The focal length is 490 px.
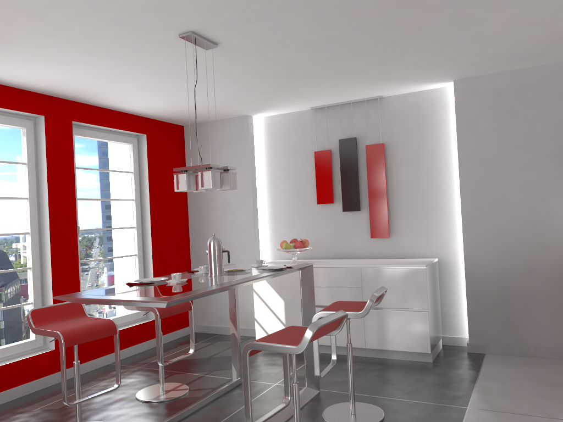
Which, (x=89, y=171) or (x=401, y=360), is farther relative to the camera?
(x=89, y=171)

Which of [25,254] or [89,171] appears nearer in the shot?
[25,254]

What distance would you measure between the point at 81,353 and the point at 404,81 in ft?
13.1

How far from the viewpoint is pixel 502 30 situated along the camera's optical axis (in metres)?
3.43

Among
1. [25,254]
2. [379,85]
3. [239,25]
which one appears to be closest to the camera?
[239,25]

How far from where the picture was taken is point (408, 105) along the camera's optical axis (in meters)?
5.07

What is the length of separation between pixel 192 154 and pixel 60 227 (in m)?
2.06

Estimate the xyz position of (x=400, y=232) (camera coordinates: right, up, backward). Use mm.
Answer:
(1252, -228, -5129)

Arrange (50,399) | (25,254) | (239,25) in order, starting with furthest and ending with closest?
(25,254) → (50,399) → (239,25)

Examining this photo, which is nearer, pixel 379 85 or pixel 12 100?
pixel 12 100

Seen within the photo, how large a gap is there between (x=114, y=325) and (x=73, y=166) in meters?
2.02

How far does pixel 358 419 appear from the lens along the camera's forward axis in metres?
3.21

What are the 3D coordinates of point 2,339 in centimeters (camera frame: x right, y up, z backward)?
(-233, -108, -407)

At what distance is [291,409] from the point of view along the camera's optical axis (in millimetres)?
3410

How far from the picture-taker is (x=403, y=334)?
175 inches

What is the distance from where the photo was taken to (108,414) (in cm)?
357

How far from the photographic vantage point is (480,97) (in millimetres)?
4561

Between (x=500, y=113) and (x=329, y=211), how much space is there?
6.57 feet

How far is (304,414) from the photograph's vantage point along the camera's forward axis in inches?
133

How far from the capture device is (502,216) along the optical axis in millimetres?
4484

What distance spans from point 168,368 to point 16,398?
1.27 meters

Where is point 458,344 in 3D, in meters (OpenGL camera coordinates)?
(1.76, -1.33, -4.85)

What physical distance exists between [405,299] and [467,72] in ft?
7.04
